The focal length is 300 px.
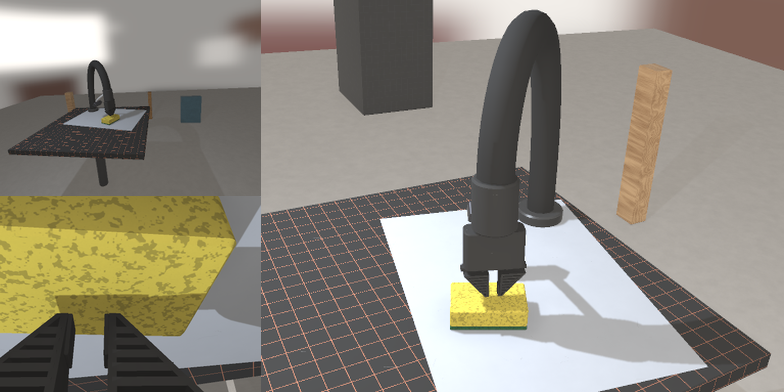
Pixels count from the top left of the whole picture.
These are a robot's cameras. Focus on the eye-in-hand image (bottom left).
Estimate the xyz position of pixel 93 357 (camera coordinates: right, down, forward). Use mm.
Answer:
(-33, 56, 266)

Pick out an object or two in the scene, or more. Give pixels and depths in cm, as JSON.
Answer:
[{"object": "sponge", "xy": [69, 248], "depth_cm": 10.1}]

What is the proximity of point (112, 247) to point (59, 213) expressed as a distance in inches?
0.84

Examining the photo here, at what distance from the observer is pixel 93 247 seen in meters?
0.10

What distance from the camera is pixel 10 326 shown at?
14.3cm

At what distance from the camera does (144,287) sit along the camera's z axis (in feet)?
0.40

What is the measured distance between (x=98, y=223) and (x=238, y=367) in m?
0.25

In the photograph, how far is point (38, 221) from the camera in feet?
0.32

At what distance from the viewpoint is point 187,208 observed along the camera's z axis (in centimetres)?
11.1

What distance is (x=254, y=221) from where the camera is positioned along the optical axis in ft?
0.47

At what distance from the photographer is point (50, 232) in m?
0.10

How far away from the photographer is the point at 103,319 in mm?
142

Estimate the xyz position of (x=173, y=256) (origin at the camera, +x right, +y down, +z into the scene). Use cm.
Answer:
(1.6, -1.3, 10.7)
